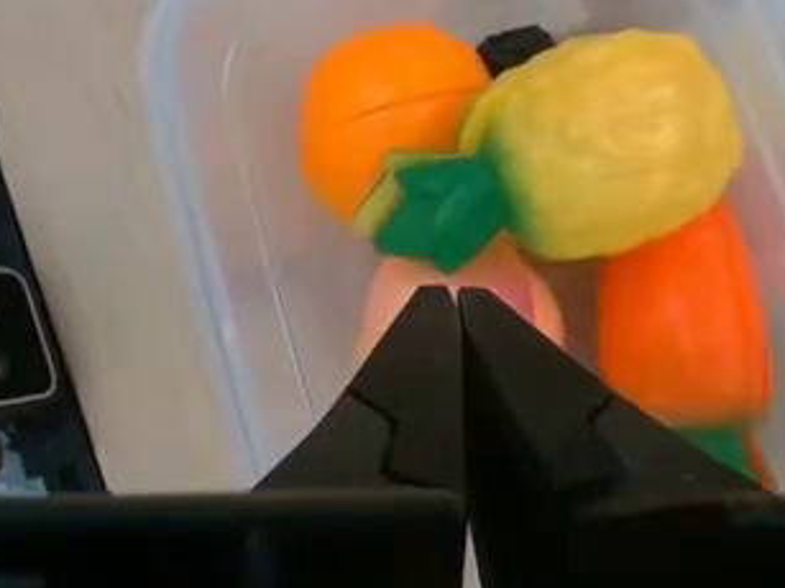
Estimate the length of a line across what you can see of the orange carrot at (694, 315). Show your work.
Actual span ≈ 3.7 cm
Edge pixels: (596, 332), (763, 304)
Span in pixels = √((763 - 596)² + (332 - 304)²) = 169 px
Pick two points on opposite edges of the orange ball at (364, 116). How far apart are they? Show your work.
Actual span ≈ 5.1 cm
Edge pixels: (303, 162), (468, 41)
Span in pixels = √((468 - 303)² + (162 - 41)²) = 205 px
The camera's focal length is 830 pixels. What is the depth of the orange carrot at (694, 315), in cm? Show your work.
Distance from the camera = focal length · actual span / span in pixels = 830 · 3.7 / 169 = 18.2 cm
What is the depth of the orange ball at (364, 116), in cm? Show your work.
Distance from the camera = focal length · actual span / span in pixels = 830 · 5.1 / 205 = 20.6 cm
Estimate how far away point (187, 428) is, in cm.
25.4
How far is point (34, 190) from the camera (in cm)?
28.1
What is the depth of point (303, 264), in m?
0.250
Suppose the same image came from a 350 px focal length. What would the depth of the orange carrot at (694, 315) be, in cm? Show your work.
Distance from the camera = focal length · actual span / span in pixels = 350 · 3.7 / 169 = 7.7 cm
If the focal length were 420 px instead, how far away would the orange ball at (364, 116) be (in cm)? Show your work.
Distance from the camera = focal length · actual span / span in pixels = 420 · 5.1 / 205 = 10.4 cm
